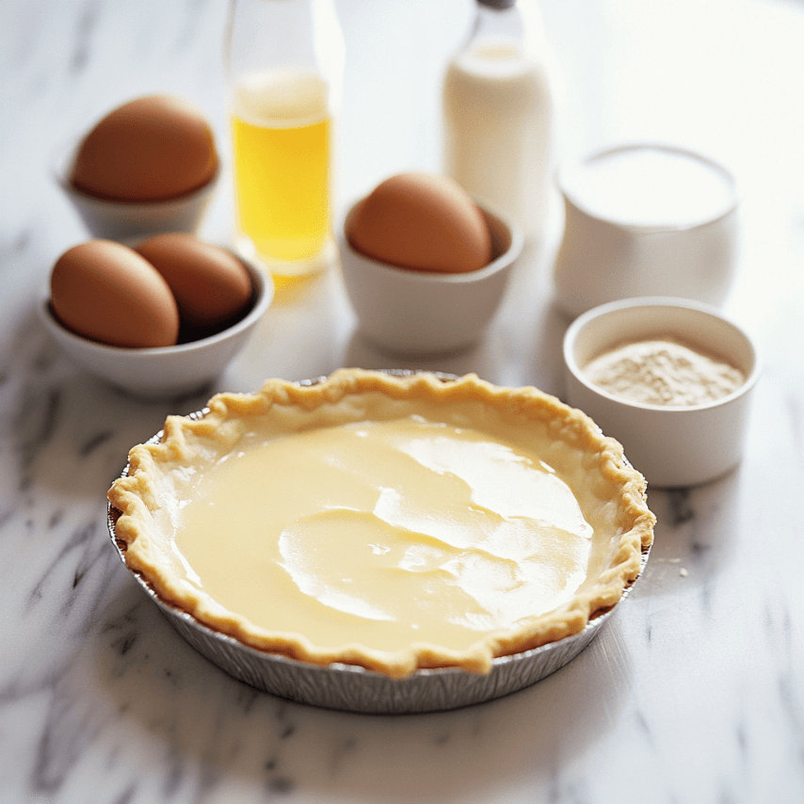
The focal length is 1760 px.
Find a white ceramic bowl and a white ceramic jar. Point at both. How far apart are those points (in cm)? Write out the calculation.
White ceramic bowl: pixel (163, 360), depth: about 85.1 cm
White ceramic jar: pixel (646, 228), depth: about 89.9 cm
Offset in the image plane: about 25.0 cm
Depth offset = 89.9 - 85.1 = 4.8 cm
Total distance = sqrt(offset in the image plane^2 + depth offset^2) = sqrt(25.0^2 + 4.8^2) = 25.5 cm
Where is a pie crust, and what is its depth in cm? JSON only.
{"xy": [387, 520], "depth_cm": 77.4}
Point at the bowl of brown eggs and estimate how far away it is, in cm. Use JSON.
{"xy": [153, 312], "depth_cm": 84.8}
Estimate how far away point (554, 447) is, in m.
0.809
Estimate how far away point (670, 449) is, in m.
0.824
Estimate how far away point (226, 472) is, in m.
0.799
